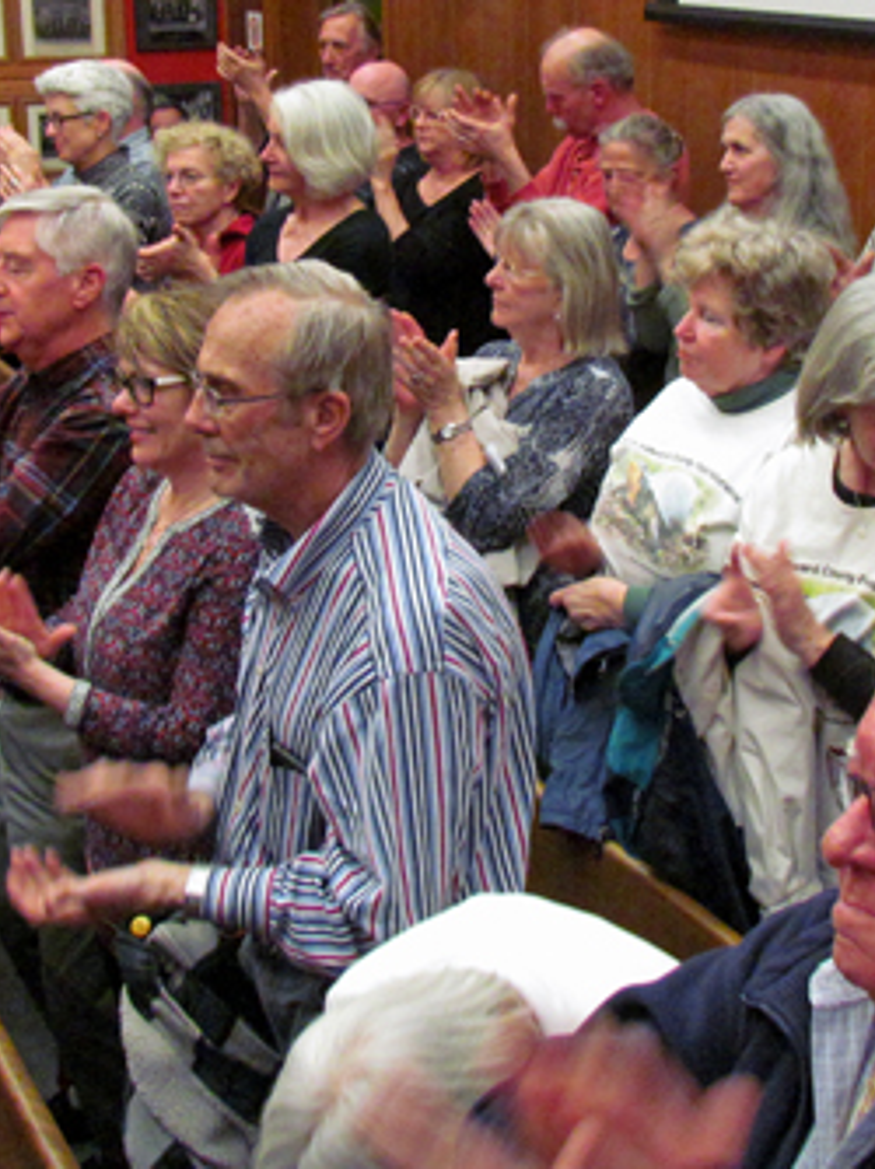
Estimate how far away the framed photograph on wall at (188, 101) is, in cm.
953.1
